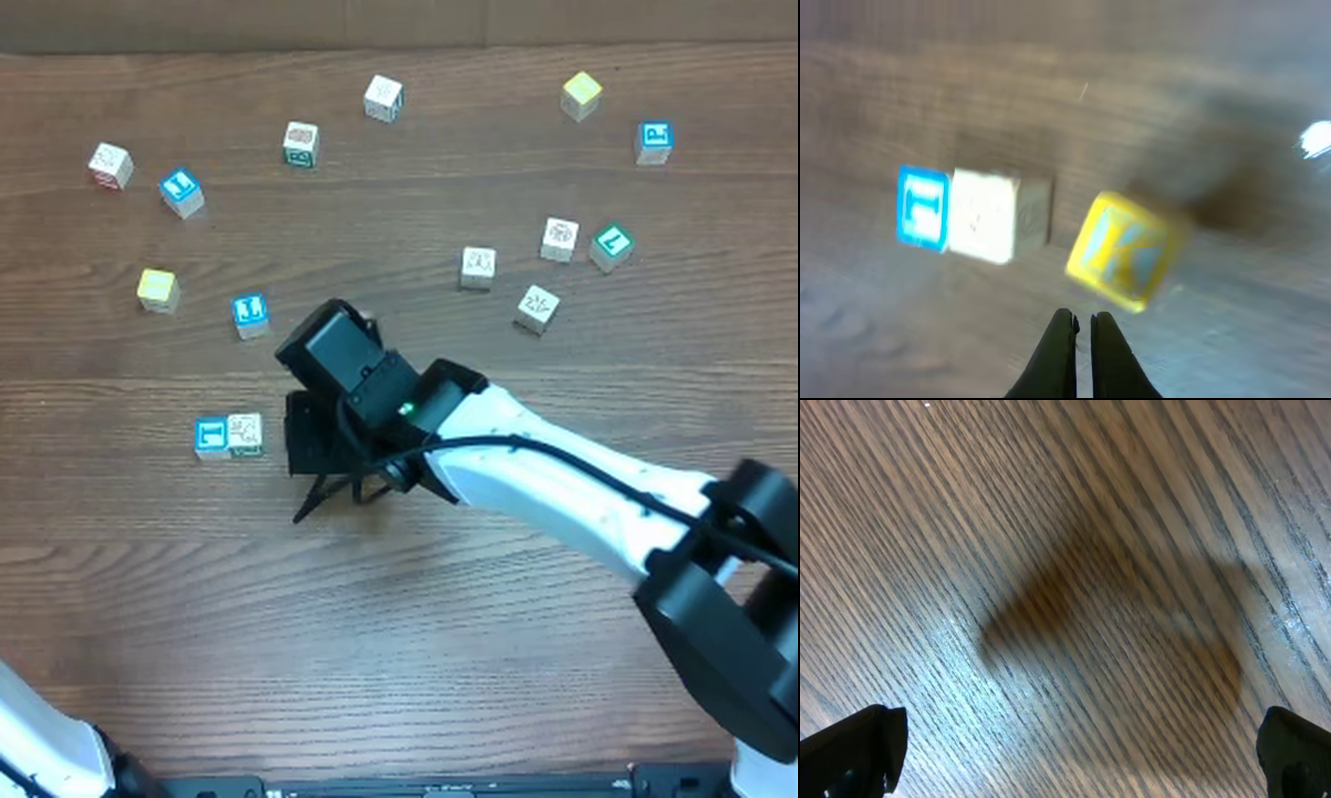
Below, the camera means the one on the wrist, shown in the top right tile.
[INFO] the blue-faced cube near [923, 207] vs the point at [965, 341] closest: The blue-faced cube near [923, 207]
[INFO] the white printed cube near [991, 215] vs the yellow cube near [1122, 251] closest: The yellow cube
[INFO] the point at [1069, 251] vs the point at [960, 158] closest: The point at [1069, 251]
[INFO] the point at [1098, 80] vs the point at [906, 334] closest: The point at [1098, 80]
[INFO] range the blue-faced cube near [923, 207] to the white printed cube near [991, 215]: 3.5 cm
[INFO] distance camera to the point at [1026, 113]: 16.0 cm
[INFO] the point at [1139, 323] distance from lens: 14.4 cm
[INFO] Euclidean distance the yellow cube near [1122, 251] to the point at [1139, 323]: 5.1 cm
